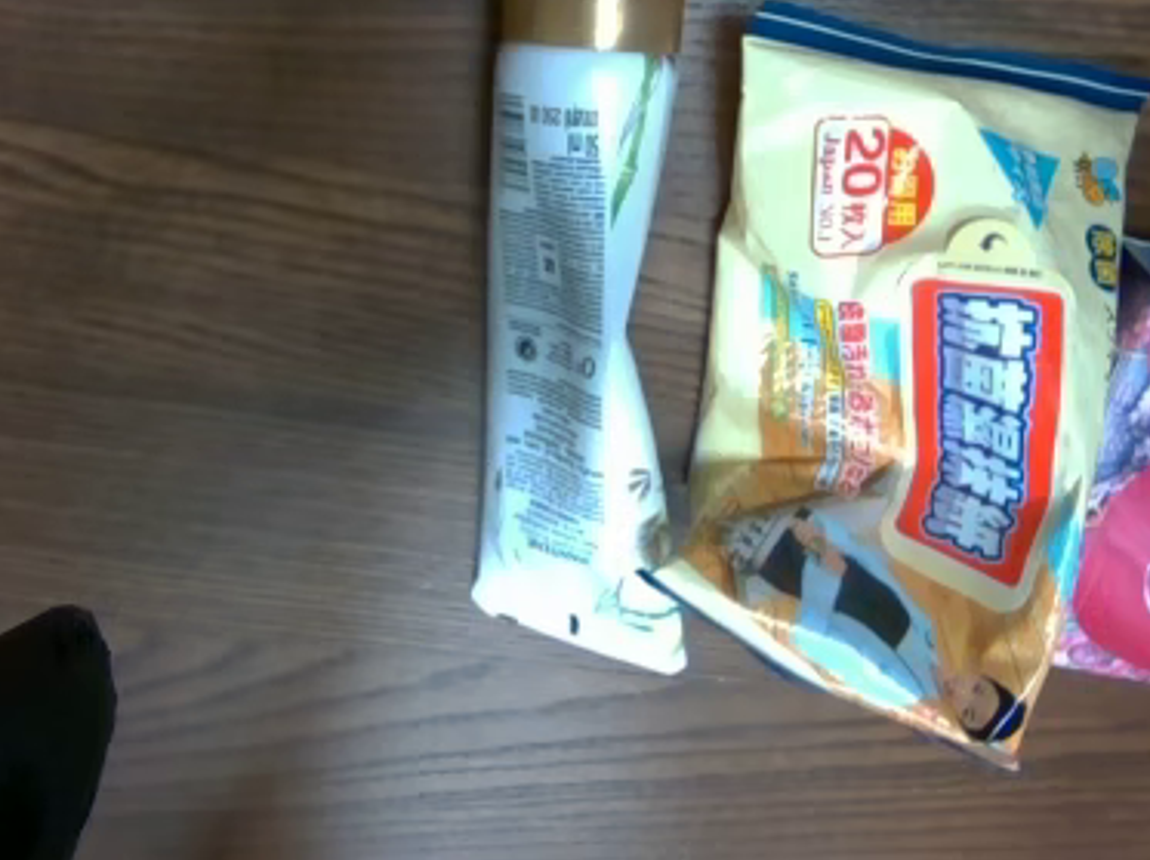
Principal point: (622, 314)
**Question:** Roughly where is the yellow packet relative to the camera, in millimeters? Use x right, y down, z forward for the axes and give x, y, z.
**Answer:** (82, -7, 280)

